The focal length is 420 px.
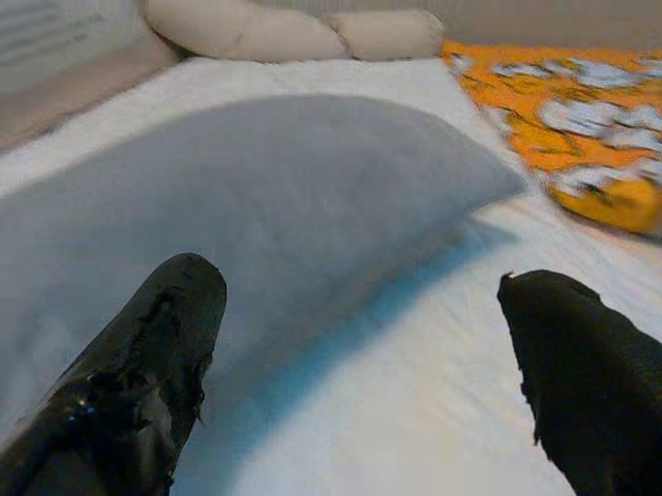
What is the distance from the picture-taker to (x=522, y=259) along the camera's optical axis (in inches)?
15.86

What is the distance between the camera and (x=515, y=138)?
0.622 m

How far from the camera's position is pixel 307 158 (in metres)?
0.267

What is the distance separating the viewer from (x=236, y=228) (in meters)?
0.221

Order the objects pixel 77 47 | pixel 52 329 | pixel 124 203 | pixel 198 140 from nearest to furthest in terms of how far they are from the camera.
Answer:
pixel 52 329 < pixel 124 203 < pixel 198 140 < pixel 77 47

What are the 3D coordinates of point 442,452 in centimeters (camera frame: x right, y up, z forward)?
(7.0, -12.7, 25.9)

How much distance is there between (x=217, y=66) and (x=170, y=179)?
2.921 feet

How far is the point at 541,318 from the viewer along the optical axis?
3.37 inches

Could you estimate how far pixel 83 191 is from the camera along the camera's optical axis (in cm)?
23.4

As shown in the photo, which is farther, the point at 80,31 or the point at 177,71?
the point at 177,71

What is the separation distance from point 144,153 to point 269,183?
0.086m

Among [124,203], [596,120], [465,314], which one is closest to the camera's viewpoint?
[124,203]

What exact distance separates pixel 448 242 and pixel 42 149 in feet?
1.993

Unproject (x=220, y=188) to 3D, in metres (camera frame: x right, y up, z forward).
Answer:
(-0.060, 0.032, 0.233)

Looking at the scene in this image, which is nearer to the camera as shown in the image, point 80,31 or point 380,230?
point 380,230

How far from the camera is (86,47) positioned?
0.826 m

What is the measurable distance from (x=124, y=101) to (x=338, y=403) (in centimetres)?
77.1

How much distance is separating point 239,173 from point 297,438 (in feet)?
0.555

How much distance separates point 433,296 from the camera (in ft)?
1.193

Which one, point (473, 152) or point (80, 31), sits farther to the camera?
point (80, 31)

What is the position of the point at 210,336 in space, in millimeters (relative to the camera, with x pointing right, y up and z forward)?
(-26, -19, 90)

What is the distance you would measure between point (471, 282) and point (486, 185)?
0.088 metres

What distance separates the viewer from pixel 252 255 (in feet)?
0.718
